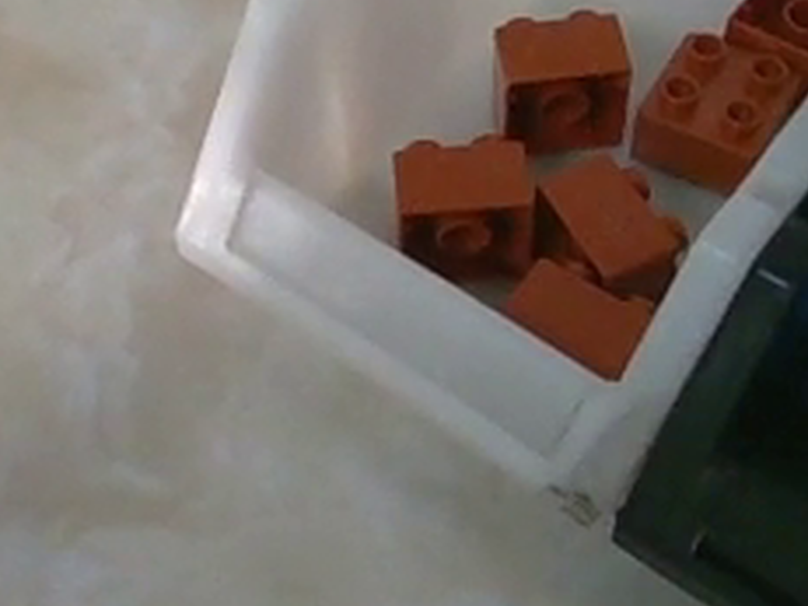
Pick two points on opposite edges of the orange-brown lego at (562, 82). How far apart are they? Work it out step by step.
Physical size ≈ 3.4 cm
Edges: (497, 85), (629, 79)
Size in pixels = sqrt((629 - 497)^2 + (85 - 79)^2) = 132 px
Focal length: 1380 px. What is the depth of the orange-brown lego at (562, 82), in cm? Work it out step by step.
Distance = focal length * physical size / size in pixels = 1380 * 3.4 / 132 = 35.5 cm
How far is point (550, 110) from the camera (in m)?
0.356
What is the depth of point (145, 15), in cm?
42.5
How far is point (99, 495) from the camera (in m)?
0.330
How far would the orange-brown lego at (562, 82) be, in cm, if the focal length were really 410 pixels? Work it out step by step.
Distance = focal length * physical size / size in pixels = 410 * 3.4 / 132 = 10.6 cm
